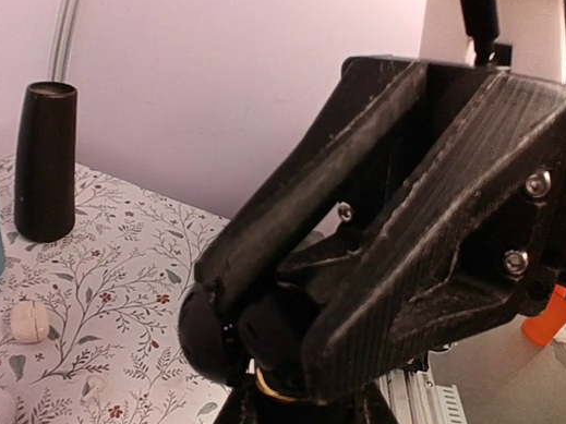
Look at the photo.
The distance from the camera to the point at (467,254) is 8.5 cm.
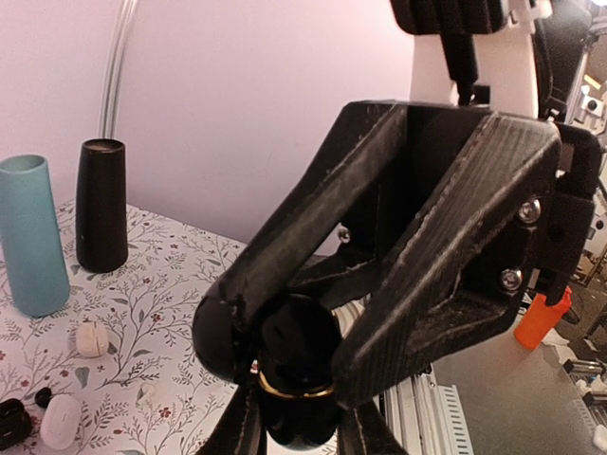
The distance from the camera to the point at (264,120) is 65.5 cm.
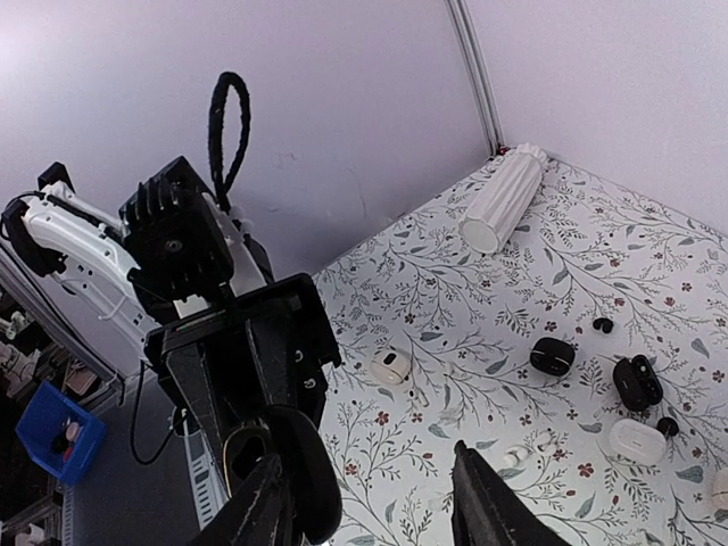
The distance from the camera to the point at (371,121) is 72.2 cm.
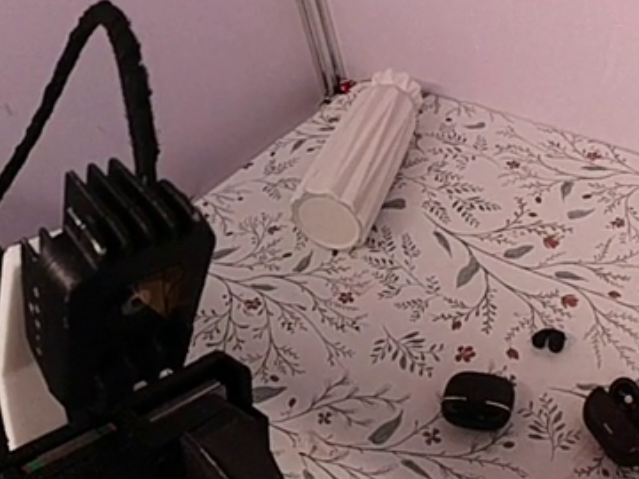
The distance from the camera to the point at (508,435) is 41.7 cm.
